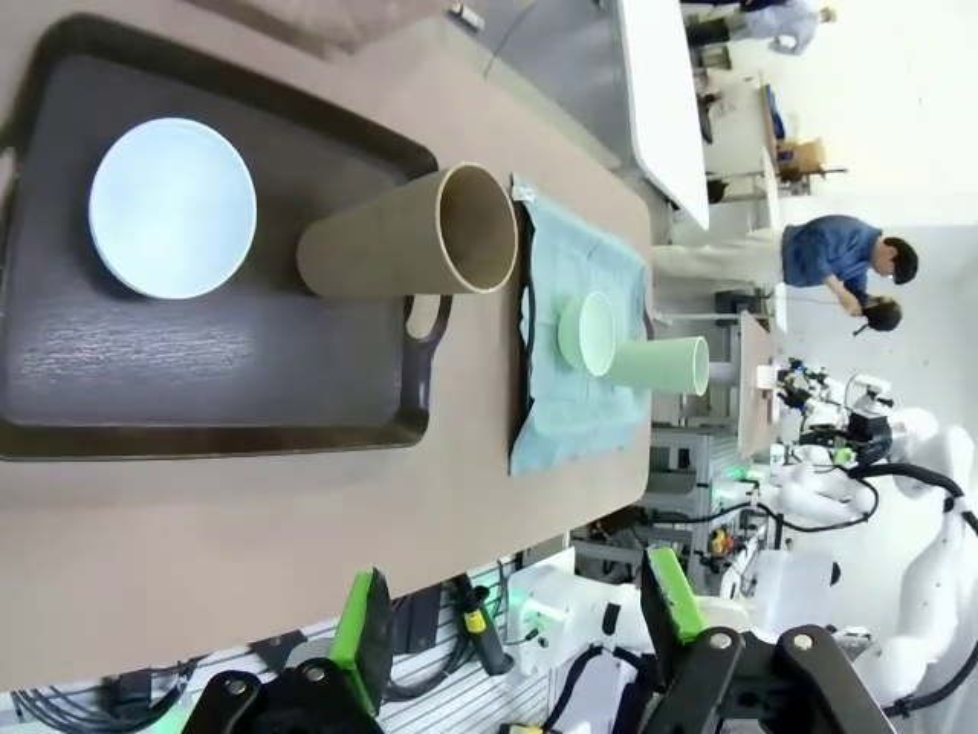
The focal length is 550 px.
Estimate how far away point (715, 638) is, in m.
0.094
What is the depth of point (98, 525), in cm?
30.8
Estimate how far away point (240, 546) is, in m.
0.417
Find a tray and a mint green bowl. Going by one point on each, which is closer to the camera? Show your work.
Tray: at (255, 366), depth ≈ 42.7 cm
Mint green bowl: at (586, 328), depth ≈ 76.5 cm
Depths: 42.7 < 76.5
Closer: tray
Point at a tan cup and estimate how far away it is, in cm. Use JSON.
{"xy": [439, 236], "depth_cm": 33.4}
